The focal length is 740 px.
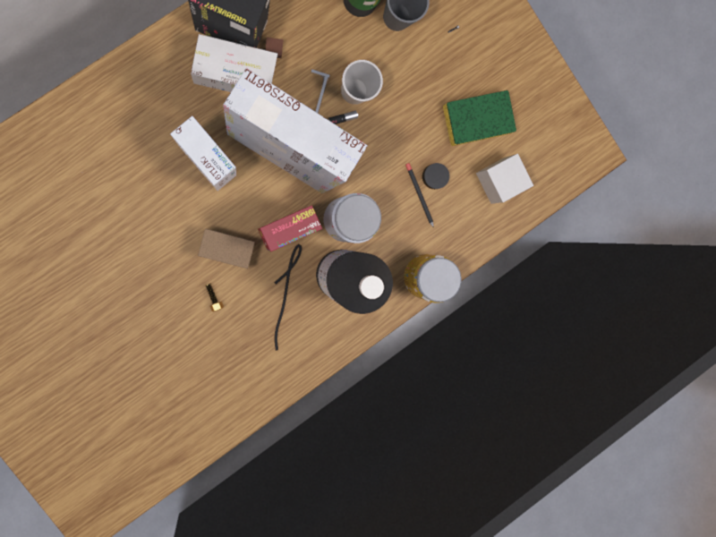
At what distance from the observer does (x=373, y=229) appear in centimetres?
113.8

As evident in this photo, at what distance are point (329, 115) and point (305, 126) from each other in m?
0.31

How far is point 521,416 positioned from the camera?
46.24 inches

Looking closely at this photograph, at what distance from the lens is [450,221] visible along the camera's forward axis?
1309mm

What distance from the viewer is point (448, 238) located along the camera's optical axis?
1309 mm

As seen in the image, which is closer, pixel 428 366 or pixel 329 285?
pixel 329 285

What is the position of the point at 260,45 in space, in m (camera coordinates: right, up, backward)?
(-0.164, 0.377, -1.243)

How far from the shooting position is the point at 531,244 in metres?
1.99

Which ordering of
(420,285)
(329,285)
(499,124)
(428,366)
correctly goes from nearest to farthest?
1. (329,285)
2. (420,285)
3. (499,124)
4. (428,366)

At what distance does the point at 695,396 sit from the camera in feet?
6.86

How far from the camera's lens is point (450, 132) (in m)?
1.28

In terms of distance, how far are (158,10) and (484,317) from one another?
1.05 meters

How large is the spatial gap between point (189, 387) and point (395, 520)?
409 millimetres

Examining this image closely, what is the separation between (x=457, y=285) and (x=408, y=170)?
0.739ft

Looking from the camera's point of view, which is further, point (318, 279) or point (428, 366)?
point (428, 366)

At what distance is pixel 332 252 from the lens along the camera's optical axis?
1237mm

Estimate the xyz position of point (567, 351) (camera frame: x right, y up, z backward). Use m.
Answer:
(0.367, -0.145, -1.287)

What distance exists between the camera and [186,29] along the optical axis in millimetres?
1223

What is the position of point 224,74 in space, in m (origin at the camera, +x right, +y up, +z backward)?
(-0.211, 0.306, -1.162)

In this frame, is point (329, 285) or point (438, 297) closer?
point (329, 285)

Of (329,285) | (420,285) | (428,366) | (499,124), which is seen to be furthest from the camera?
(428,366)

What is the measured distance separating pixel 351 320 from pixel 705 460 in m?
1.38

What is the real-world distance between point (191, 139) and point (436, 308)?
1033mm
